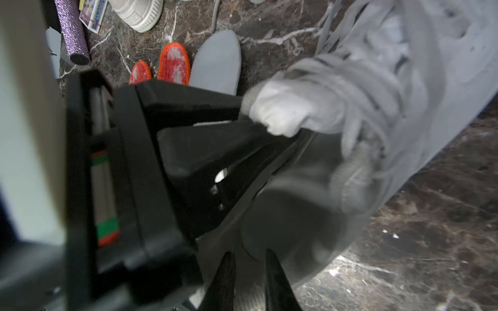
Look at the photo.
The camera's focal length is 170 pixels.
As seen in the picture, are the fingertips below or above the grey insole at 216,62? below
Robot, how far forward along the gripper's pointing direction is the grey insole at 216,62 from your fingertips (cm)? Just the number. 19.7
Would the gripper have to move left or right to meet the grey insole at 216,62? left
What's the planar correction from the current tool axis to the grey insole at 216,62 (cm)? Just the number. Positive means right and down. [-4.1, -9.2]
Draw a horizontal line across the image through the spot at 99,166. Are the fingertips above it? no
